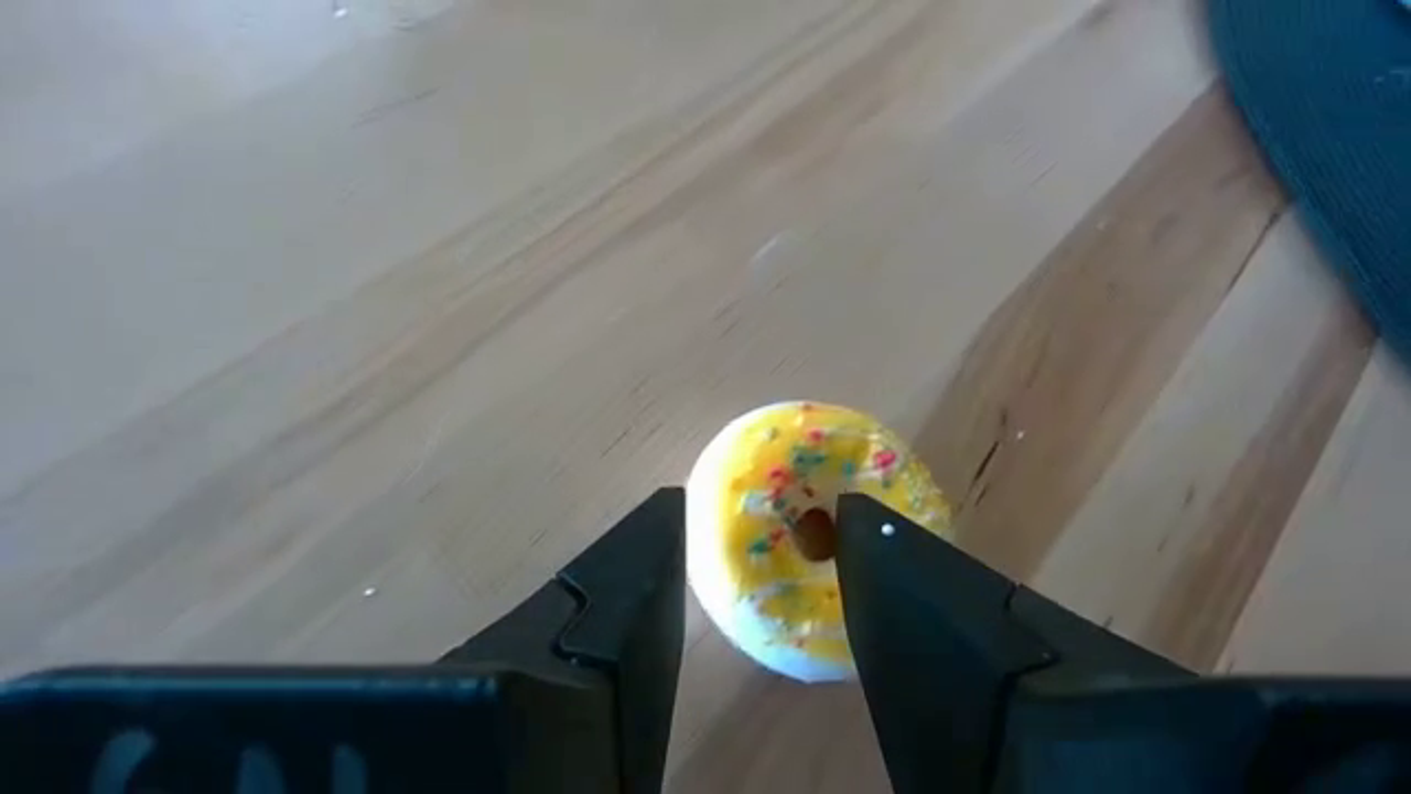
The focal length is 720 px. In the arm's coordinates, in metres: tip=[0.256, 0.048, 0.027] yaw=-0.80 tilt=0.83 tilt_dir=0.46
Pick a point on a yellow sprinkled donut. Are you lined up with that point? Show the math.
Yellow sprinkled donut: at (770, 578)
Where the gripper would land if lowered straight down: (762, 538)
Error right in the image ≈ 0.001 m
Error up in the image ≈ -0.006 m
Image right, in the arm's axes = (cos(yaw), sin(yaw)) = (cos(-0.80), sin(-0.80)) = (0.697, -0.717)
Image up, in the arm's axes = (-sin(yaw), cos(yaw)) = (0.717, 0.697)
Move = error right × image right + error up × image up = 0.001 × (0.697, -0.717) + (-0.006) × (0.717, 0.697) = (-0.004, -0.005) m
New position = tip + move = (0.256, 0.048) + (-0.004, -0.005) = (0.252, 0.043) m
Length of the move = √((-0.004)² + (-0.005)²) = 0.006 m
Lined up (within 0.02 m)? 0.006 < 0.02, so yes
